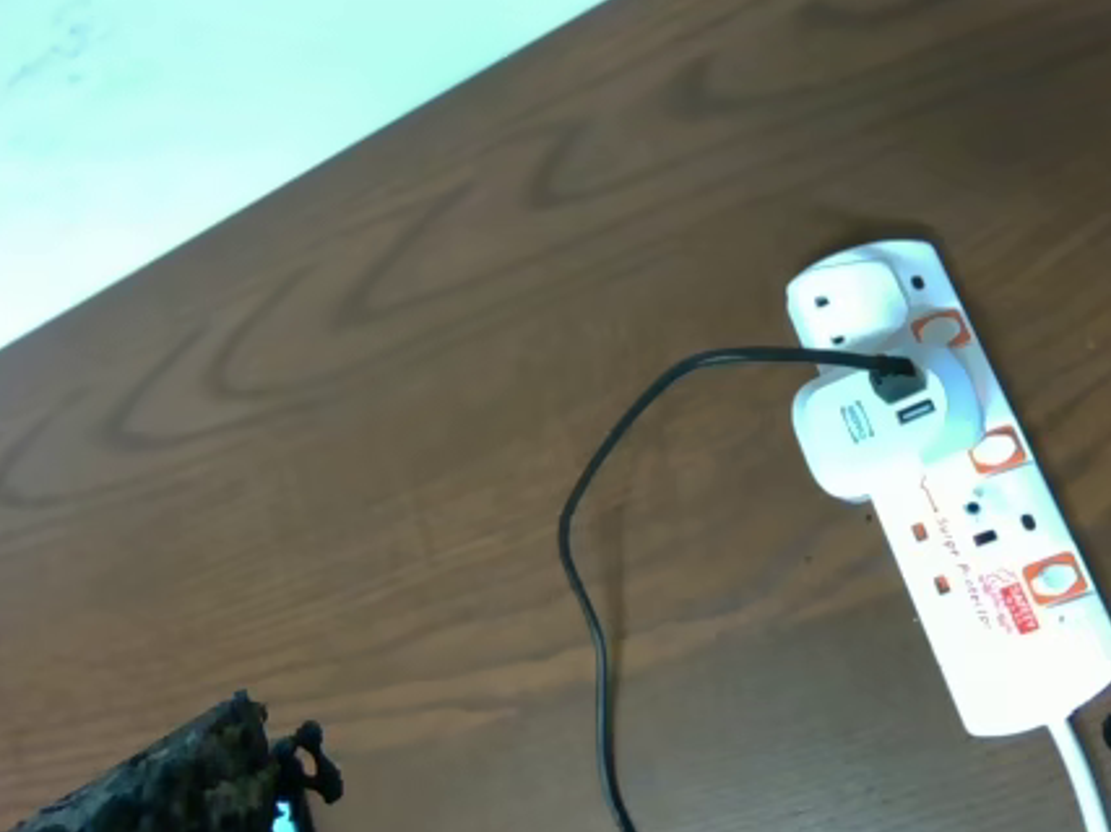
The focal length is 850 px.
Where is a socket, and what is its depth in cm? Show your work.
Position in the image: (969, 534)
Edge pixels: (916, 612), (1074, 537)
Apparent size = sqrt((1074 - 916)^2 + (612 - 537)^2) = 175 px
True size: about 6.8 cm
Depth = focal length * true size / apparent size = 850 * 6.8 / 175 = 33.0 cm
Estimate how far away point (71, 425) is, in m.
0.565
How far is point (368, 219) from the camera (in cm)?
50.8
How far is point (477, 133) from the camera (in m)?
0.492
